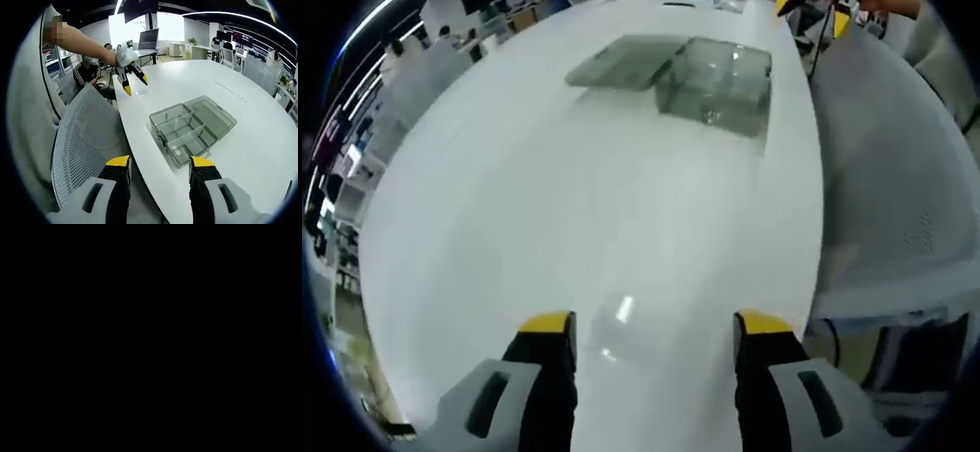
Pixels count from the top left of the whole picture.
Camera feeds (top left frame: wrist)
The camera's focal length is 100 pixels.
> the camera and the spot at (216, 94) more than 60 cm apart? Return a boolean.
false
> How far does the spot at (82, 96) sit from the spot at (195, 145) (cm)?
35.3 cm
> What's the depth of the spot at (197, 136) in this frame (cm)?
26.4 cm
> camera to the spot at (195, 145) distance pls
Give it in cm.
24.6 cm
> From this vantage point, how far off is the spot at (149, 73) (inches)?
25.3 in
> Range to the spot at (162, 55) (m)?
4.326 m
